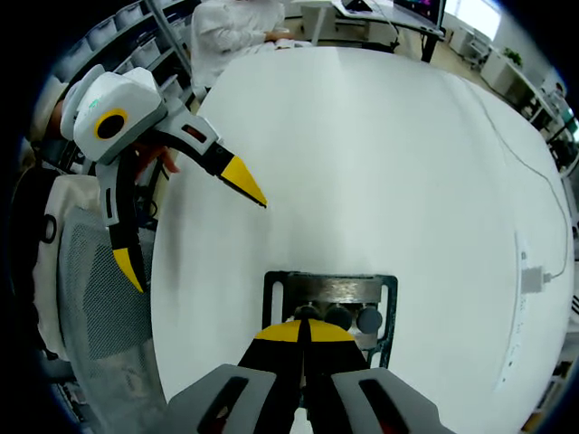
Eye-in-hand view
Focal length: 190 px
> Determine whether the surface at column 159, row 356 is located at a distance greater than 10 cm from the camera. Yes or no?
yes
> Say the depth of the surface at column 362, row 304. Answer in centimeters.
The surface at column 362, row 304 sits about 14.0 cm away.
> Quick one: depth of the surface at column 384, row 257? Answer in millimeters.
189 mm or so.
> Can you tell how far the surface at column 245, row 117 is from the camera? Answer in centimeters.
It's 25.7 cm away.
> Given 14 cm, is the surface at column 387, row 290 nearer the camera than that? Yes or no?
no
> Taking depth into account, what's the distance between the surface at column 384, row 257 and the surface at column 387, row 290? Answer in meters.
Estimated: 0.036 m.
